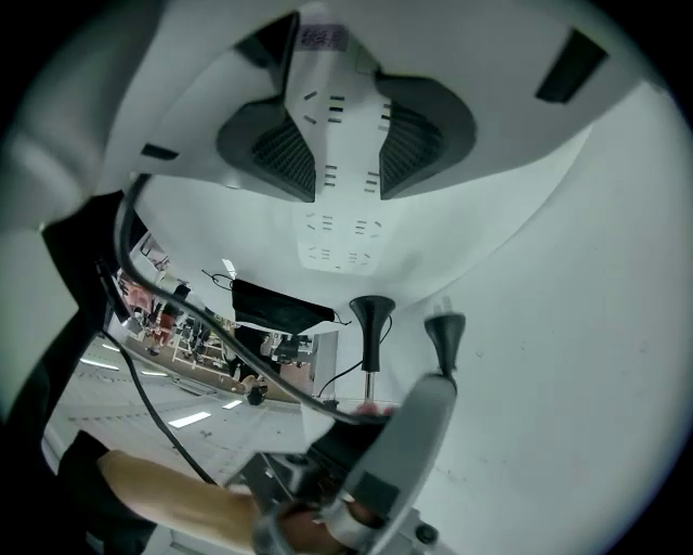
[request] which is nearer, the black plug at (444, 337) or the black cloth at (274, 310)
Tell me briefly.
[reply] Closer: the black plug
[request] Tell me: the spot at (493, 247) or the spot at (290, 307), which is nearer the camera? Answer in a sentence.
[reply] The spot at (493, 247) is in front.
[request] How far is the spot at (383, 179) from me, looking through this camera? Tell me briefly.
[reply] Looks like 3.7 inches.
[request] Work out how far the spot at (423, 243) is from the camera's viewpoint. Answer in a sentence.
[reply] The depth is 7.3 inches.
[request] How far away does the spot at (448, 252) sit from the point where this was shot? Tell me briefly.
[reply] 7.5 inches or so.
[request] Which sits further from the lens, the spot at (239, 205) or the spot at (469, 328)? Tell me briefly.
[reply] Looks like the spot at (469, 328).
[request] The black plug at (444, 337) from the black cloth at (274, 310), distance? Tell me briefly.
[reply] About 15.3 inches.
